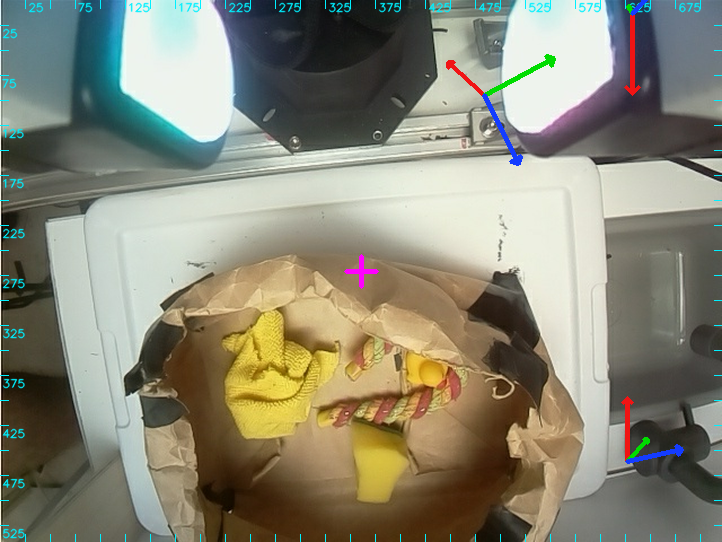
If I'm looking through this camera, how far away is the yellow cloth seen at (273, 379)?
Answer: 25.6 centimeters
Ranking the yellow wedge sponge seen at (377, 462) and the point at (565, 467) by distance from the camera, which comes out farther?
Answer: The yellow wedge sponge seen at (377, 462)
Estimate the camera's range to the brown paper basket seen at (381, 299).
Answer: 18.5 centimeters
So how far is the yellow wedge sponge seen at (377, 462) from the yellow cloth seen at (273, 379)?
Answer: 9.8 centimeters
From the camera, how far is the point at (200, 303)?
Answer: 18.5 centimeters
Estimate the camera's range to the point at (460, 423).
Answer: 30.2 centimeters
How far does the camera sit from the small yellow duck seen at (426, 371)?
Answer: 27.5 centimeters
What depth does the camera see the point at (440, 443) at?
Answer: 30.3 centimeters
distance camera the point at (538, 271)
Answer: 28.7 centimeters
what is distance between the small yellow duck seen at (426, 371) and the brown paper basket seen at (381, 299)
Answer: 11.5 centimeters
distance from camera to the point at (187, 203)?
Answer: 27.9 centimeters
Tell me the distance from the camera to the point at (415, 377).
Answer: 28.0 centimeters
